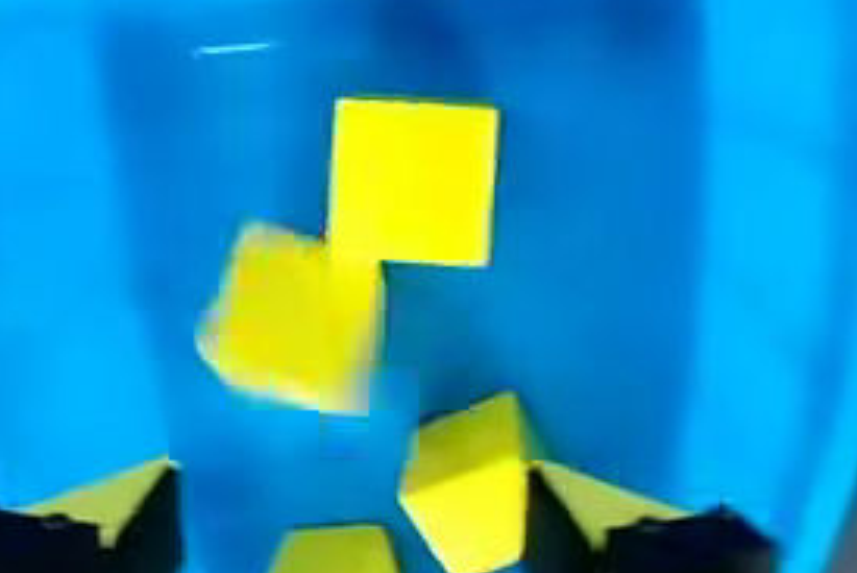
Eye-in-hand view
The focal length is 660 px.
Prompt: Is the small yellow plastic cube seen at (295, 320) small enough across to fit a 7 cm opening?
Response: yes

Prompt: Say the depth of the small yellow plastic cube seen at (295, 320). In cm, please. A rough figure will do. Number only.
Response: 13

